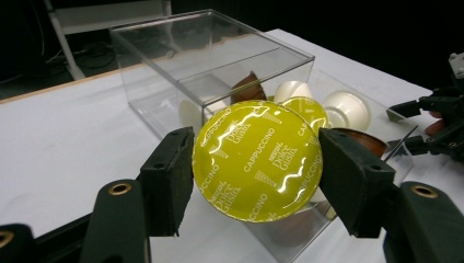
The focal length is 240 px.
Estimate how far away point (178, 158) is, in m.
0.076
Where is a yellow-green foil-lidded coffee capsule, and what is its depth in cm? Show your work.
Position in the image: (256, 163)
Opposite edges: (257, 101), (257, 221)
Apparent size = 221 − 101 = 120 px
Actual size ≈ 4.7 cm
Distance from the camera = focal length × actual size ÷ apparent size = 240 × 4.7 ÷ 120 = 9.4 cm
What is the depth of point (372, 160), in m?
0.072
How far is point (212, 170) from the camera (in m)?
0.089
